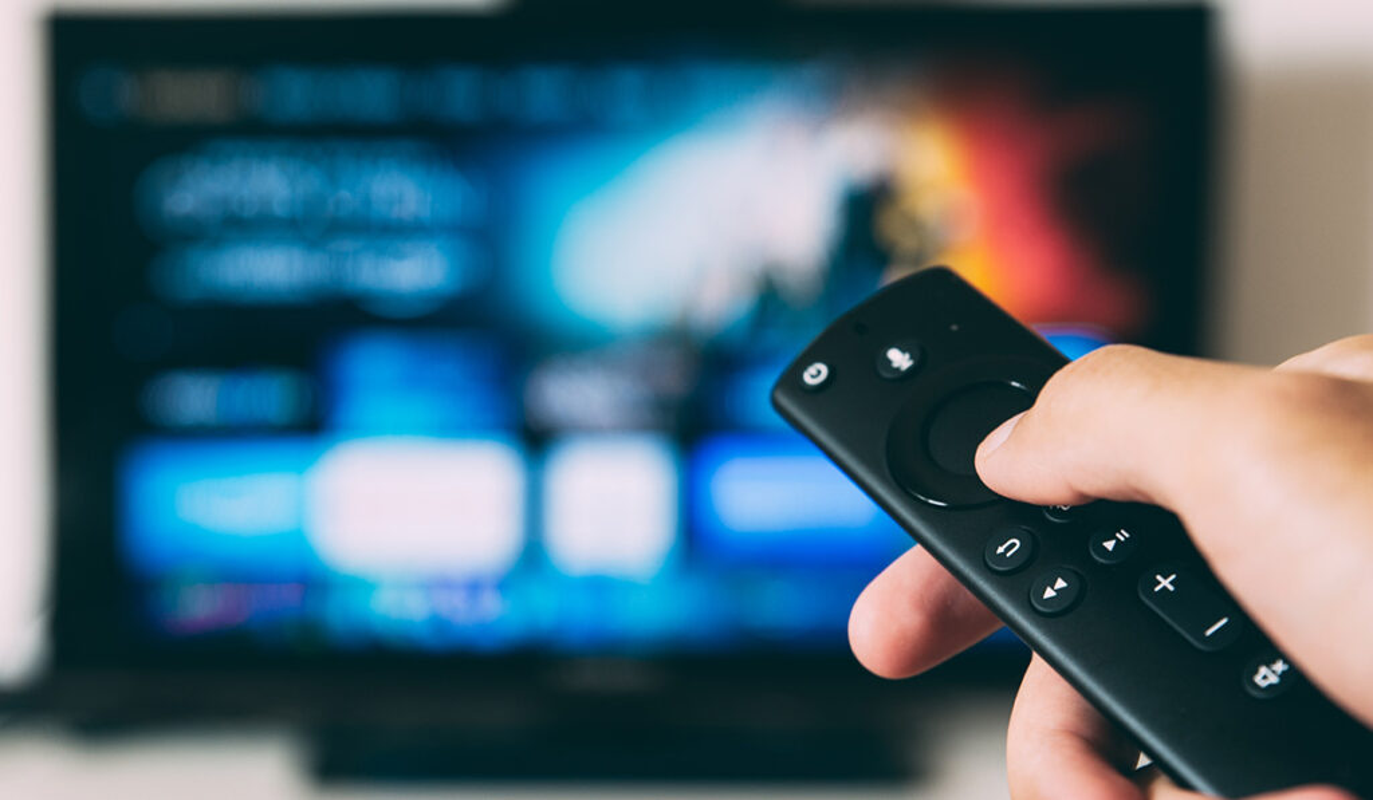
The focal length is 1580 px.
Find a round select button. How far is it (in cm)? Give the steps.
Position in the image: (971, 422)
Edges: (932, 458), (1014, 385)
Apparent size = sqrt((1014 - 932)^2 + (458 - 385)^2) = 110 px
Real size: about 1.7 cm
Depth = focal length * real size / apparent size = 1580 * 1.7 / 110 = 24.4 cm
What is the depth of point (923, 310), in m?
0.258
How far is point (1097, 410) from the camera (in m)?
0.211
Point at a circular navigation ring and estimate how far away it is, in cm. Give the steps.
Position in the image: (958, 426)
Edges: (907, 491), (1017, 358)
Apparent size = sqrt((1017 - 907)^2 + (491 - 358)^2) = 173 px
Real size: about 2.7 cm
Depth = focal length * real size / apparent size = 1580 * 2.7 / 173 = 24.7 cm
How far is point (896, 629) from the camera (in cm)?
25.1
